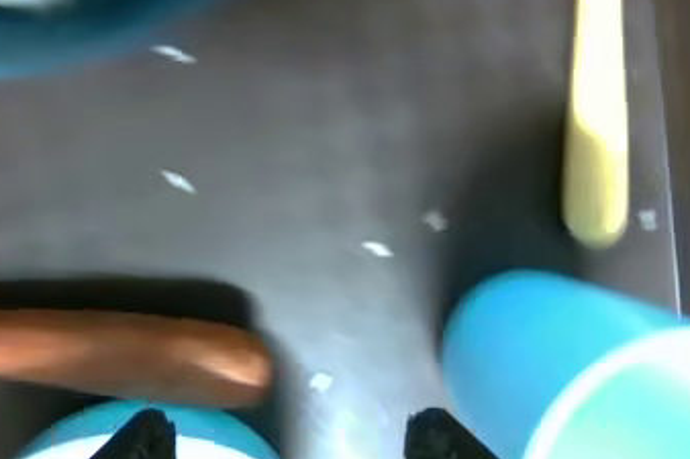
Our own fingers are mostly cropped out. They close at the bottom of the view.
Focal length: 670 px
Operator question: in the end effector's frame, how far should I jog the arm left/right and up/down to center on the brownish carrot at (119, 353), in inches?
You'd move 1.9 in to the left and 2.1 in down.
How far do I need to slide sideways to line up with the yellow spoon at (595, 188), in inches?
Just about 4.1 in to the right.
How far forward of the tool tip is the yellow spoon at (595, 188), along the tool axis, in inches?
The yellow spoon at (595, 188) is 5.1 in ahead.
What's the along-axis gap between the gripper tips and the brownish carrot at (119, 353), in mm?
Roughly 86 mm.
